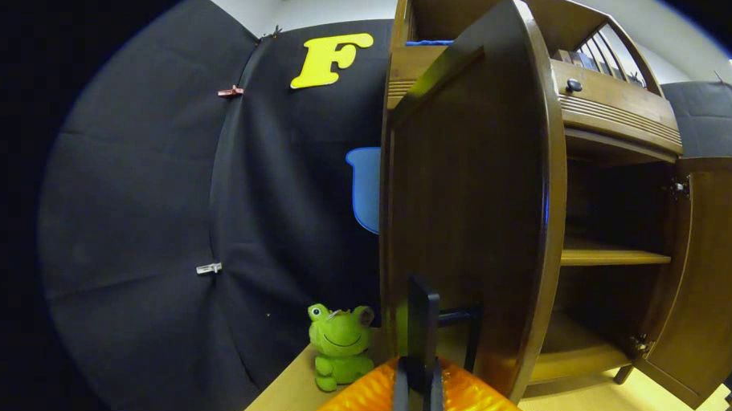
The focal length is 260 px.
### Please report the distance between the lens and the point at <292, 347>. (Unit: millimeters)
Approximately 845 mm.

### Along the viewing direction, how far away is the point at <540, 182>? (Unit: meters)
Approximately 0.088 m.

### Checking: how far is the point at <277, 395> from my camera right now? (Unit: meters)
Around 0.395 m.

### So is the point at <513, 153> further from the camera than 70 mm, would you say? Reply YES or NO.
YES

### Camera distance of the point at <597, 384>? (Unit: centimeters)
Roughly 26.1 cm from the viewpoint.

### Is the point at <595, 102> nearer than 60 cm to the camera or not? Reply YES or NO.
YES

